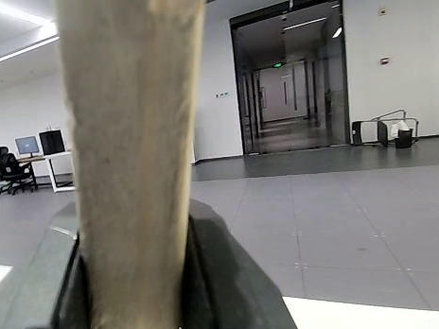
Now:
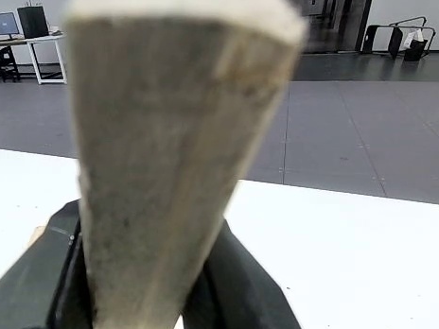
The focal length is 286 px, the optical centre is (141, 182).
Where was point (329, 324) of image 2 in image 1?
out of view
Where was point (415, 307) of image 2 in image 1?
out of view
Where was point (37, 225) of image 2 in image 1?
out of view
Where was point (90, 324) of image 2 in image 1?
on the gripper
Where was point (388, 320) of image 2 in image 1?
out of view
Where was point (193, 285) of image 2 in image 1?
on the gripper
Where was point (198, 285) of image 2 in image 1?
on the gripper
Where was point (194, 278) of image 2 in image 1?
on the gripper
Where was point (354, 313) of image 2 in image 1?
out of view
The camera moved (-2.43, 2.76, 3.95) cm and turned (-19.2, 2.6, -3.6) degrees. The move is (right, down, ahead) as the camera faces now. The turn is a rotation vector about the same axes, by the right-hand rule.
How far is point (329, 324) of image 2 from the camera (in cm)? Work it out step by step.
Match in image 1: out of view, so can't triangulate
Estimated depth ≈ 20.0 cm
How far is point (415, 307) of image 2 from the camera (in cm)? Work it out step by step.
Match in image 1: out of view, so can't triangulate
Estimated depth ≈ 20.2 cm
